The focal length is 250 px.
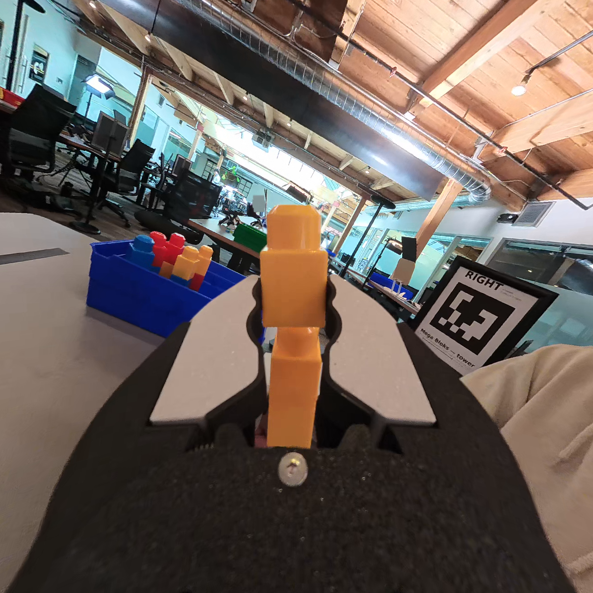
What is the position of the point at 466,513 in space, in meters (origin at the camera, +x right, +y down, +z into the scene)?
(0.030, 0.038, 0.043)

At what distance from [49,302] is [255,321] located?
43.2 centimetres

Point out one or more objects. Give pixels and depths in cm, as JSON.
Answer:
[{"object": "single orange block", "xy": [293, 285], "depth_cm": 12.0}, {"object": "grey table", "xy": [48, 353], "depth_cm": 29.0}, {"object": "blue bin", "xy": [141, 298], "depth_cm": 38.5}, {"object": "framed marker sign", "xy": [475, 317], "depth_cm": 68.9}]

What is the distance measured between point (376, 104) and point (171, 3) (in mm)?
2884

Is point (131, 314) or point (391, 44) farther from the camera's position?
point (391, 44)

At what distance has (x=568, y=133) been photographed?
8.439ft

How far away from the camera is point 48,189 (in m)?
3.023

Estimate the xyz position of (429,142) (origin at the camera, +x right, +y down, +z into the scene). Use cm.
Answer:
(185.5, -214.7, 346.3)

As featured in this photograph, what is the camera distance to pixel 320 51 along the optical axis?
10.837ft

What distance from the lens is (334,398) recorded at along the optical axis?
0.070 meters

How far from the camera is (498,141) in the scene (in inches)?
131.05

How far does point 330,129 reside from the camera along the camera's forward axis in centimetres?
383.4

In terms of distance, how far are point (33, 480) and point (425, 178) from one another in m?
4.970

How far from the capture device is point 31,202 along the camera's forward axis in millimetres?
2421

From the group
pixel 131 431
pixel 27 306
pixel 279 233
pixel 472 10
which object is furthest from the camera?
pixel 472 10

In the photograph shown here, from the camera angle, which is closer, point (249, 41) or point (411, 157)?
point (249, 41)

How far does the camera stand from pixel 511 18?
1.936m

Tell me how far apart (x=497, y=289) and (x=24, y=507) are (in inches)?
34.92
